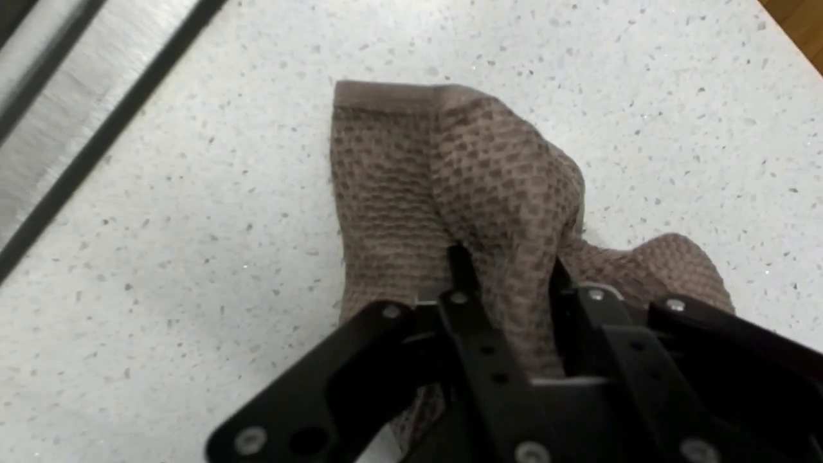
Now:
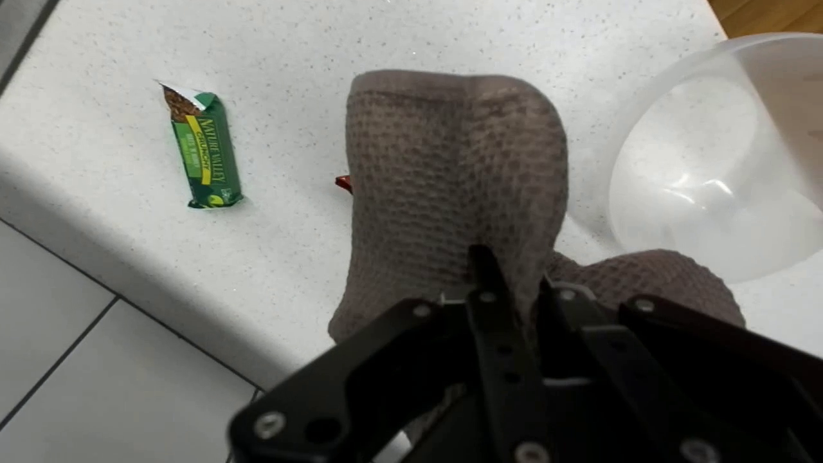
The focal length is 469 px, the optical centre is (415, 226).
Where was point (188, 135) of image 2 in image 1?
out of view
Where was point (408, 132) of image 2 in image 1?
moved
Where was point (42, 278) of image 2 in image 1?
out of view
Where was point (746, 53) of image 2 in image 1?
out of view
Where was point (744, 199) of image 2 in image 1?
out of view
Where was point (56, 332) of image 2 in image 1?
out of view
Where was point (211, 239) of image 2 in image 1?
out of view
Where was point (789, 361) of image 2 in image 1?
on the gripper
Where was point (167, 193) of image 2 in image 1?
out of view
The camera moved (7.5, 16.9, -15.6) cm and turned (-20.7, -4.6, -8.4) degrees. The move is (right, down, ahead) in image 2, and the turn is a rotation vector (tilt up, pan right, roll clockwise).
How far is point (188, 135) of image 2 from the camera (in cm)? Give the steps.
Same point in image 1: out of view, so can't triangulate
Depth ~ 41.4 cm
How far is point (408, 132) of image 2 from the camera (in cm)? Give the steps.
Same point in image 1: it moved, so can't triangulate
Depth ~ 16.4 cm
